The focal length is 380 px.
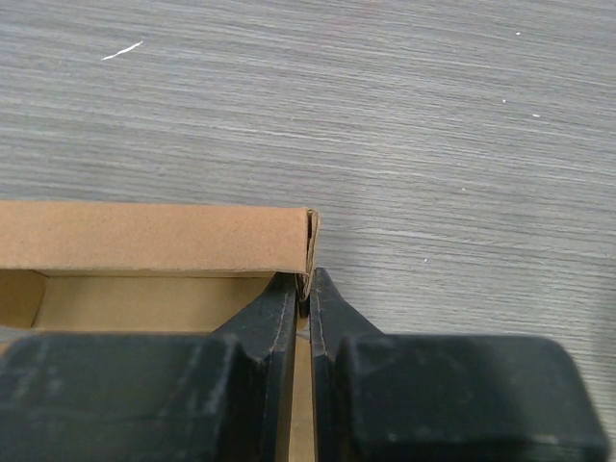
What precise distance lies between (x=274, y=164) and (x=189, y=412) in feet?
0.603

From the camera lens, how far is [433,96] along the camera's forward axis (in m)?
0.231

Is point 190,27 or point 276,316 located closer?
point 276,316

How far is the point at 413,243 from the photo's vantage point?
0.661 ft

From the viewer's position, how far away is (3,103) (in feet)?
0.680

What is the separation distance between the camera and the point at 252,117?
21.7cm

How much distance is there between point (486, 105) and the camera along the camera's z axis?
0.232 metres

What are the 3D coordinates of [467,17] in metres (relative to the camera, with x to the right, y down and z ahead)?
(0.107, -0.144, 0.252)

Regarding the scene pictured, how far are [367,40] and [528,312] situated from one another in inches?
7.36

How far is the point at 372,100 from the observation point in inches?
8.92

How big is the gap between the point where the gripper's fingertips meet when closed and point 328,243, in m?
0.051

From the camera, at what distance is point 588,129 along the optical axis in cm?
23.3

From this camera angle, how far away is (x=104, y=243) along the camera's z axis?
104 mm

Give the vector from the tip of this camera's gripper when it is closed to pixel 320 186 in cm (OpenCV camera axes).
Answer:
(0.9, -4.2, 5.8)

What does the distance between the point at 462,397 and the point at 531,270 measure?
0.661 ft

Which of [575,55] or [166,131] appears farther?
[575,55]

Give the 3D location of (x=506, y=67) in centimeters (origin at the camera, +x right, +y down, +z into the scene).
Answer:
(12.8, -10.6, 24.2)

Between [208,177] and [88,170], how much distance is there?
0.209ft

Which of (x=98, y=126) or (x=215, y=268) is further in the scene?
(x=98, y=126)

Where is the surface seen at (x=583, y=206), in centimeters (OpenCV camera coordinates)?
(15.9, -1.4, 21.6)

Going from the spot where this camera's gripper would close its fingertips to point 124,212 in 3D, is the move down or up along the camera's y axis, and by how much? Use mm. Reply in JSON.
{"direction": "up", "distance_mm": 23}

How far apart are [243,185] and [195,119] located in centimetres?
4.9

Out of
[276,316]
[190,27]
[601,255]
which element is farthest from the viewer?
[190,27]

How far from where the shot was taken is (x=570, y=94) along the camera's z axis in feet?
0.787

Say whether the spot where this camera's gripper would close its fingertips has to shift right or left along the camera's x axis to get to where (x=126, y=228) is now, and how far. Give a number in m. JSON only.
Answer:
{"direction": "left", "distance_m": 0.049}

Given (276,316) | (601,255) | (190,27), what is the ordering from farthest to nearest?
1. (190,27)
2. (601,255)
3. (276,316)

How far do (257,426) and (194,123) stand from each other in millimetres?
186
